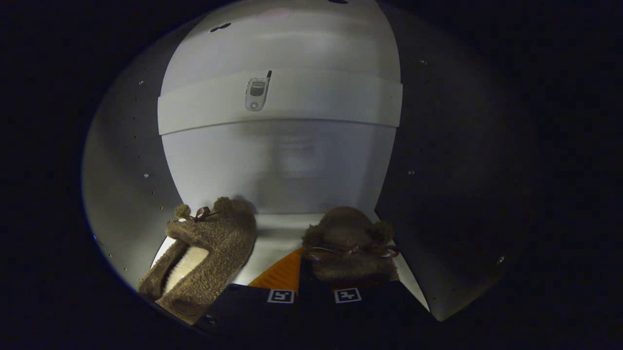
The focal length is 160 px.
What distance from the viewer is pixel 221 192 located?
9.97 inches

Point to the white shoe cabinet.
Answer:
(145, 185)
